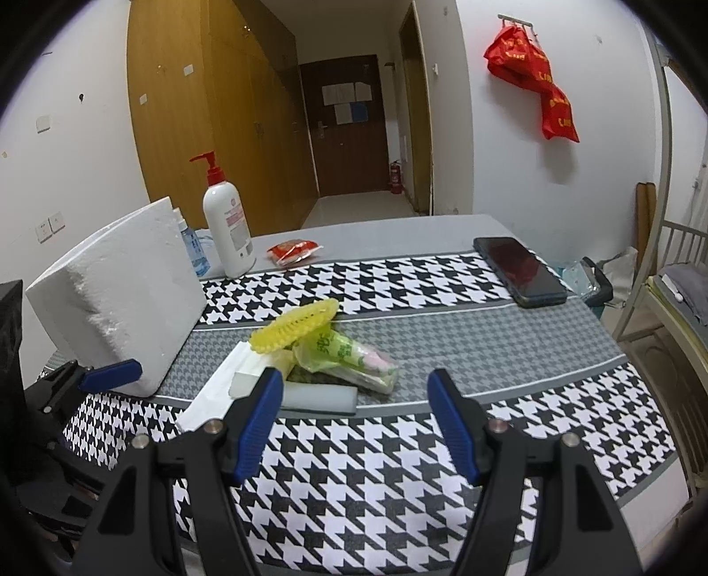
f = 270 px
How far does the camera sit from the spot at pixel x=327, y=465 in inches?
6.2 in
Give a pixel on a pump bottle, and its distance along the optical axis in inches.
x=228, y=226, 13.8 in
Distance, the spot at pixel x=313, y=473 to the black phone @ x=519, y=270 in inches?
12.4 in
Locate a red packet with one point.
x=292, y=251
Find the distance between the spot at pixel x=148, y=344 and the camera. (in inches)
8.5 in
